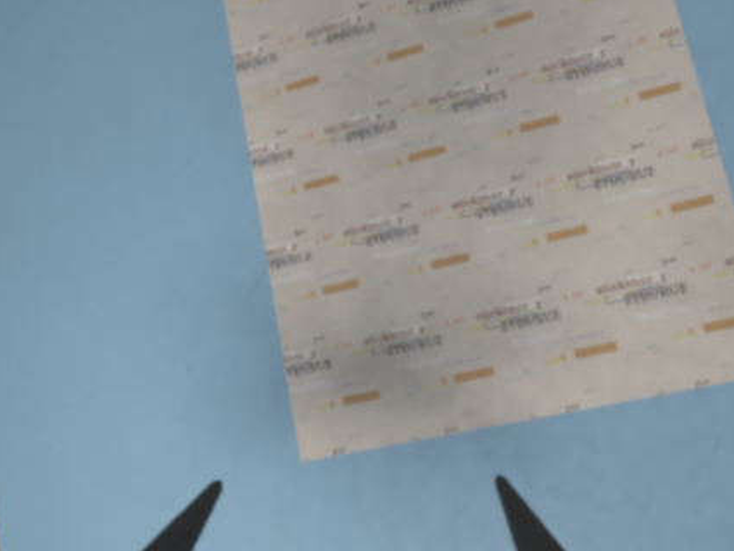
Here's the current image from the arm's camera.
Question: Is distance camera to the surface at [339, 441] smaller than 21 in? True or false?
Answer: True.

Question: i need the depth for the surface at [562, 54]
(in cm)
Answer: 23.6 cm.

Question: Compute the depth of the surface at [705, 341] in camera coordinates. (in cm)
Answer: 19.6 cm.

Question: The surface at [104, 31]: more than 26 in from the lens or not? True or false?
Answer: False.

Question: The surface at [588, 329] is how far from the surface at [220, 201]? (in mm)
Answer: 189 mm.

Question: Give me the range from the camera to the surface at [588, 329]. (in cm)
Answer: 20.8 cm.

